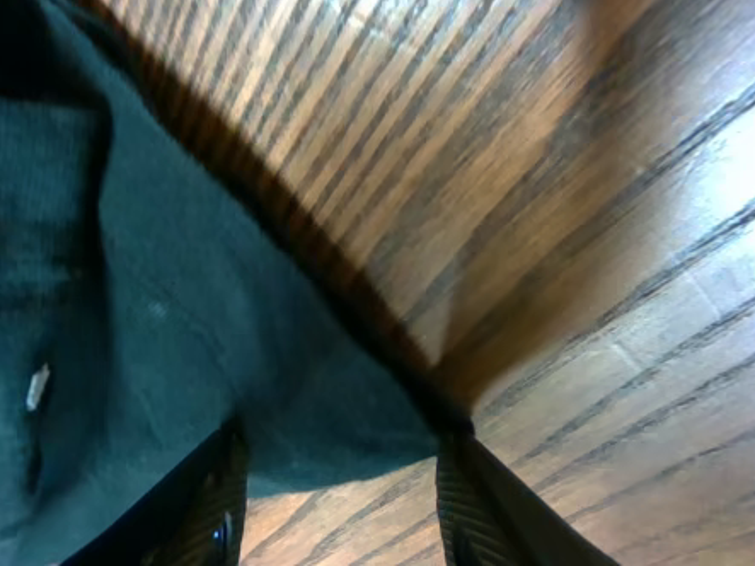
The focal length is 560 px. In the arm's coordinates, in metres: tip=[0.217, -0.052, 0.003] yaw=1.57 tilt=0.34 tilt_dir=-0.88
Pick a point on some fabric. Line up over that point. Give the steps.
Fabric: pixel (24, 241)
Spot straight below the gripper: (352, 414)
Error right in the image ≈ -0.057 m
Error up in the image ≈ 0.031 m
Image right, in the arm's axes = (cos(yaw), sin(yaw)) = (cos(1.57), sin(1.57)) = (0.001, 1.000)
Image up, in the arm's axes = (-sin(yaw), cos(yaw)) = (-1.000, 0.001)
Move = error right × image right + error up × image up = -0.057 × (0.001, 1.000) + 0.031 × (-1.000, 0.001) = (-0.031, -0.057) m
Goal = tip + move = (0.217, -0.052) + (-0.031, -0.057) = (0.186, -0.109) m
Length of the move = √((-0.031)² + (-0.057)²) = 0.065 m
Lined up before moving (within 0.02 m)? 0.065 ≥ 0.02, so no
